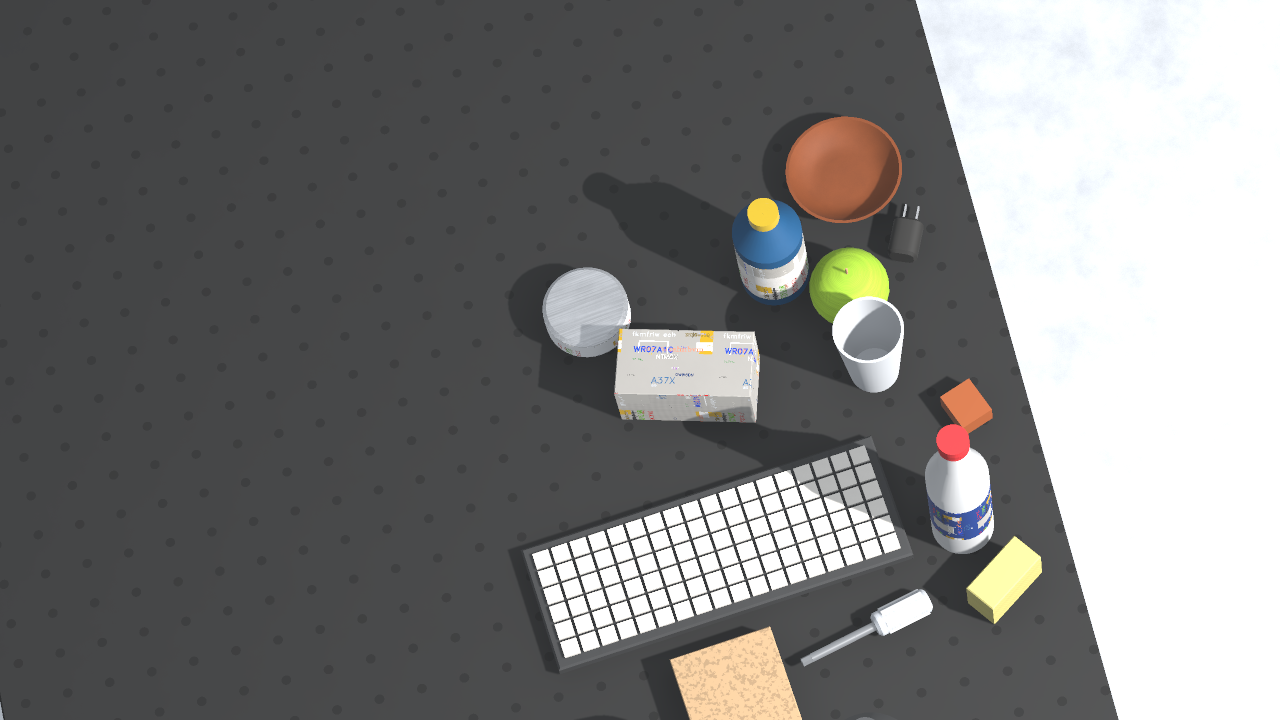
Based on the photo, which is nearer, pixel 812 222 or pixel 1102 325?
pixel 812 222

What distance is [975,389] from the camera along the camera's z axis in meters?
4.38

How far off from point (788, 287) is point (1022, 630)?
16.27 inches

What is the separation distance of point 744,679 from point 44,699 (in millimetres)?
686

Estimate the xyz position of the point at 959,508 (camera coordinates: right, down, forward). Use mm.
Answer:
(299, 139, 4228)

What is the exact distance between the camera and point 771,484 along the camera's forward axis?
14.357 feet

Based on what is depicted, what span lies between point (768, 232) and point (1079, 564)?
887 mm

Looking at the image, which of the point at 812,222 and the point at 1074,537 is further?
the point at 1074,537

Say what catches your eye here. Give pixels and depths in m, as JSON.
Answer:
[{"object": "screwdriver", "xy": [882, 622], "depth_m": 4.304}, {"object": "can", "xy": [586, 312], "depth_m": 4.444}]

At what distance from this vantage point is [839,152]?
451.4cm

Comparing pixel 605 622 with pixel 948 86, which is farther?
pixel 948 86

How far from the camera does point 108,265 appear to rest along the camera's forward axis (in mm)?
4558

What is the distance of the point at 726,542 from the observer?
4.36 metres

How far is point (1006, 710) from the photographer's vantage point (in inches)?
168.65

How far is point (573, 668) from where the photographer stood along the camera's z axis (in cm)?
433.9

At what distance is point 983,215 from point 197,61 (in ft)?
3.47

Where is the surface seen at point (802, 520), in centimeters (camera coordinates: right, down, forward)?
(15.7, 15.5, 435.9)

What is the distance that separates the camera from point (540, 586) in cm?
436.5
